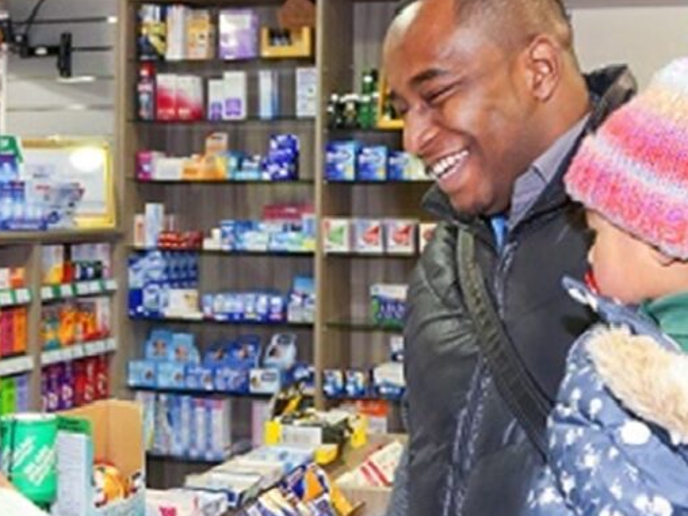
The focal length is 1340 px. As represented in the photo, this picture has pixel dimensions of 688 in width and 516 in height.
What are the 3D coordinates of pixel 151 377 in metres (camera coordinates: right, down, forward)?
(-1.10, 0.68, 7.61)

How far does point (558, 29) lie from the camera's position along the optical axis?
2.02 metres

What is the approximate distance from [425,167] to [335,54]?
5.52 metres

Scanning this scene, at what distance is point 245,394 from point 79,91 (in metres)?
2.25

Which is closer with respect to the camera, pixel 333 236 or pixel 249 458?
pixel 249 458

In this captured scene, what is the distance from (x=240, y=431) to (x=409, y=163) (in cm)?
188

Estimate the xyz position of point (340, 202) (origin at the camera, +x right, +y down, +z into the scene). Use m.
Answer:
(-0.02, -0.31, 7.58)

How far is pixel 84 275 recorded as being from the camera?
7.11 metres

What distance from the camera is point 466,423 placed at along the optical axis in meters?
1.85

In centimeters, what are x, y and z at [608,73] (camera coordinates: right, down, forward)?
(40, -28, 207)

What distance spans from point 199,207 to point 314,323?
1135 millimetres

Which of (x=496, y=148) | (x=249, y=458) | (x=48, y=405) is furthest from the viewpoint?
(x=48, y=405)

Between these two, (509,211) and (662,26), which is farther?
(662,26)

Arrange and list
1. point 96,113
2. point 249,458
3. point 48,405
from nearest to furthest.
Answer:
point 249,458, point 48,405, point 96,113

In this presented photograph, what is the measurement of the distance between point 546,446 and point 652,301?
1.06 ft

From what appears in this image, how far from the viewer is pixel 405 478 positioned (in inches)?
82.5

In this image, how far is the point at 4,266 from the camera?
20.7 feet

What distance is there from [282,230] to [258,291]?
20.1 inches

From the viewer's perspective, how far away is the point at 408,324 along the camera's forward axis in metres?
2.07

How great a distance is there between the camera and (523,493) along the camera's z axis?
5.78 feet

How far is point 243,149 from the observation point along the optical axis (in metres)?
7.87

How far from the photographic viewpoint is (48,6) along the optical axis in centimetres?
848

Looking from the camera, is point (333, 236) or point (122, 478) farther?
point (333, 236)
